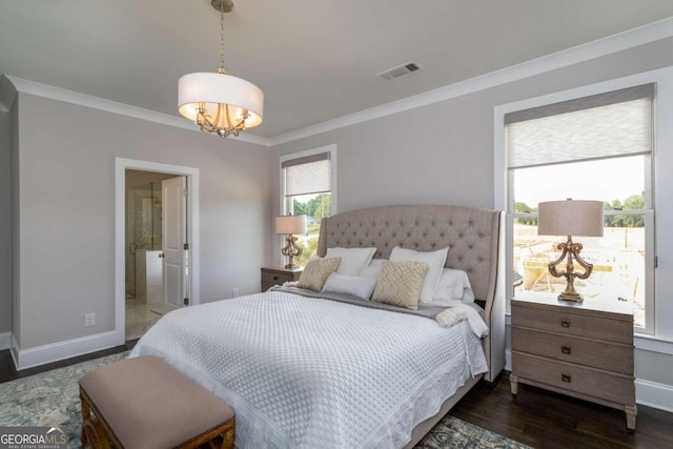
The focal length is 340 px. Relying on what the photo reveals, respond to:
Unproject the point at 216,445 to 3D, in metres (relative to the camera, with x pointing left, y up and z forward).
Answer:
(0.59, -1.08, 1.66)

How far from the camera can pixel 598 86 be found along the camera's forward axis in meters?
2.60

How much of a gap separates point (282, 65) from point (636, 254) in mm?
3143

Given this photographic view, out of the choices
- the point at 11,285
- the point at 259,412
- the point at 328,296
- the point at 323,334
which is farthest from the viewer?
the point at 11,285

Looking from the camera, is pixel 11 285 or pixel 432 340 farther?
pixel 11 285

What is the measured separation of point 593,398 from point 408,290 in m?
1.39

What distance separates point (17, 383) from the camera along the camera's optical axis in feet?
9.30

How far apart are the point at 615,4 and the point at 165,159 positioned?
4382 millimetres

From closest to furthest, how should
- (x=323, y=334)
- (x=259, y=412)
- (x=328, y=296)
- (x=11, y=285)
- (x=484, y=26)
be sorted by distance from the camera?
(x=259, y=412) < (x=323, y=334) < (x=484, y=26) < (x=328, y=296) < (x=11, y=285)

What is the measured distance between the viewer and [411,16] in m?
2.22

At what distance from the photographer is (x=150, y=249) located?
6.59 m

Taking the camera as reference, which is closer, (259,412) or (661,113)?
(259,412)

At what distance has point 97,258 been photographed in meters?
3.64

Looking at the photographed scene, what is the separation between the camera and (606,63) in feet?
8.46

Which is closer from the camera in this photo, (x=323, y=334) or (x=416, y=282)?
(x=323, y=334)

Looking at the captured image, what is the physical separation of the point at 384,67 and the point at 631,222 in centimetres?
227

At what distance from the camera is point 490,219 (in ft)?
9.73

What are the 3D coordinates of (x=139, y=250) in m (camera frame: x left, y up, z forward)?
(3.69, -0.49, 6.36)

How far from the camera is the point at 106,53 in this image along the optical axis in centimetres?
267

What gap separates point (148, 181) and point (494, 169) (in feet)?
20.2

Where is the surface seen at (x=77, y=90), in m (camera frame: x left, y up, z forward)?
(2.59, 1.34, 3.40)

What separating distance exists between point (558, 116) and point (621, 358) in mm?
1855

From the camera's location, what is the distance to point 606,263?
268 cm
